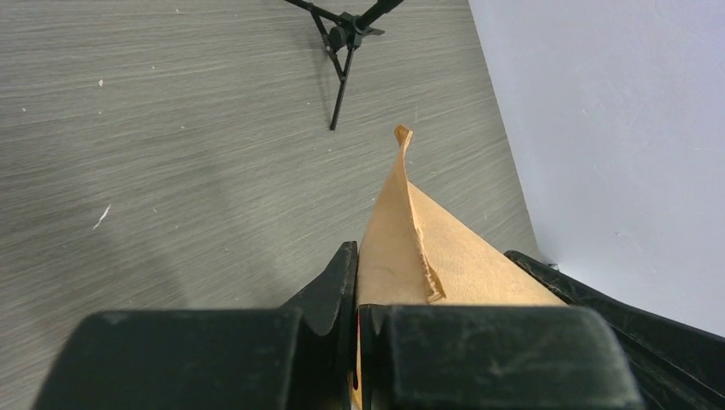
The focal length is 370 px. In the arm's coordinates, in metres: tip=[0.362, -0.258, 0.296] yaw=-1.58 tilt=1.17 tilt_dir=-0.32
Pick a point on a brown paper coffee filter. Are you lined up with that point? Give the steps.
Brown paper coffee filter: at (429, 262)
Where the gripper would land if lowered straight down: (356, 251)
Error right in the picture: about -0.007 m (as if seen from straight overhead; perspective puts the point's pixel right of the landing spot)
Error up in the picture: about -0.006 m
Picture right, in the arm's axes = (cos(yaw), sin(yaw)) = (cos(-1.58), sin(-1.58)) = (-0.009, -1.000)
Picture up, in the arm's axes = (-sin(yaw), cos(yaw)) = (1.000, -0.009)
Move = error right * picture right + error up * picture up = -0.007 * (-0.009, -1.000) + (-0.006) * (1.000, -0.009) = (-0.006, 0.007) m
Goal = tip + move = (0.362, -0.258) + (-0.006, 0.007) = (0.356, -0.251) m
Length of the move = sqrt((-0.006)^2 + 0.007^2) = 0.009 m
Lined up (within 0.02 m)? 0.009 < 0.02, so yes
